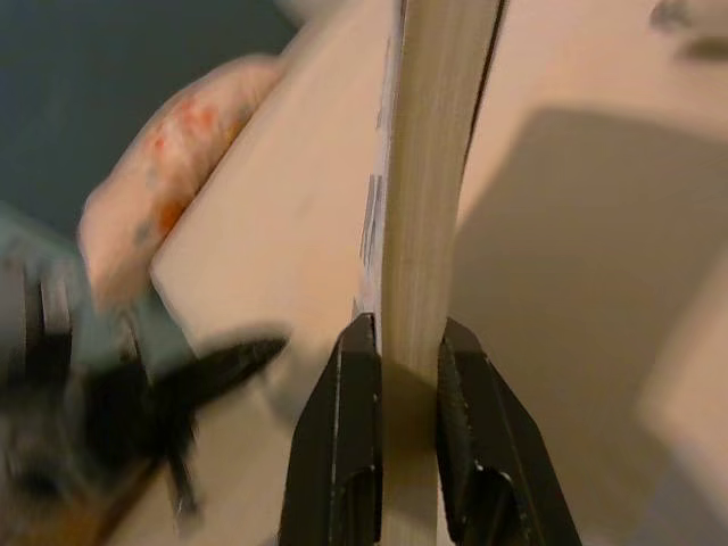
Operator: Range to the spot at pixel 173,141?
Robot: The camera is 87.5 centimeters from the spot at pixel 173,141.
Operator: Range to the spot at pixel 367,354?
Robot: The camera is 8.2 centimeters from the spot at pixel 367,354.
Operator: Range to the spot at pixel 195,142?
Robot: The camera is 86.5 centimeters from the spot at pixel 195,142.
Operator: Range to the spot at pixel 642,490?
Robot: The camera is 16.3 centimeters from the spot at pixel 642,490.
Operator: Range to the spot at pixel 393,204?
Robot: The camera is 7.8 centimeters from the spot at pixel 393,204.
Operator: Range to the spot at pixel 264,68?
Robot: The camera is 89.5 centimeters from the spot at pixel 264,68.
